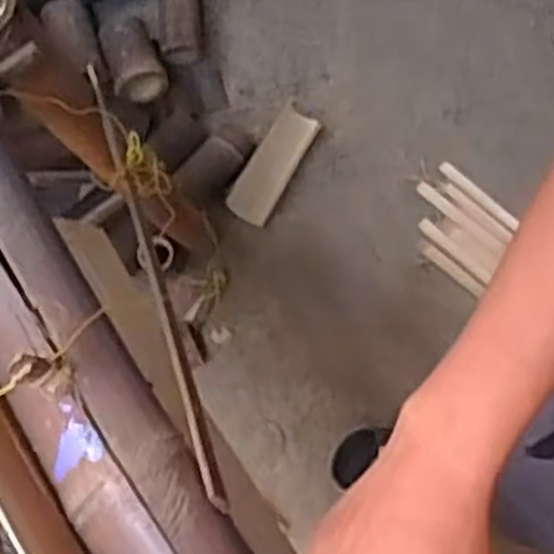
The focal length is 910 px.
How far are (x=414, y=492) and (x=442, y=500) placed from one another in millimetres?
14

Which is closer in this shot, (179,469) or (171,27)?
(179,469)

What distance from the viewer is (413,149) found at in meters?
1.544

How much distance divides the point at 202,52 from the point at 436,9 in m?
0.486

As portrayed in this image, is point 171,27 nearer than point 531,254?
No

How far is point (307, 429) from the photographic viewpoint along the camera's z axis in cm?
147.8

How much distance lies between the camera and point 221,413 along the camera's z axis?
1.467 metres

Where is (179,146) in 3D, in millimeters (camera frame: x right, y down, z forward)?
(-175, -234, 1620)

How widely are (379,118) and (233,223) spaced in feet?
1.163

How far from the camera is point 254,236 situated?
59.73 inches

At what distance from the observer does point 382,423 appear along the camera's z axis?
147.8 centimetres

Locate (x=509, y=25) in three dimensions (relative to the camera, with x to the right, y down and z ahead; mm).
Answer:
(462, -499, 1769)

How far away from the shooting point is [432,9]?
68.73 inches

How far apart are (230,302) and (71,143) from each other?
62.7cm

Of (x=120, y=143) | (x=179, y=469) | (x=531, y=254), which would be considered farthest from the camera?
(x=120, y=143)

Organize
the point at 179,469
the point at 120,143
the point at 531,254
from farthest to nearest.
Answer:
the point at 120,143 → the point at 179,469 → the point at 531,254

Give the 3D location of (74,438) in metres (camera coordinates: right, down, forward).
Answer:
(-0.114, 0.089, 0.528)

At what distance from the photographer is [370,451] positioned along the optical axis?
4.637 ft

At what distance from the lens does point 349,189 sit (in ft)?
5.074

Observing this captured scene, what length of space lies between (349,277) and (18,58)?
3.104ft

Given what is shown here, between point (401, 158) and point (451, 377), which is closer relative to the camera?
point (451, 377)

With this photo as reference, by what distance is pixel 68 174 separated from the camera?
3.384 ft

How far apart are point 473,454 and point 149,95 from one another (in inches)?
48.20
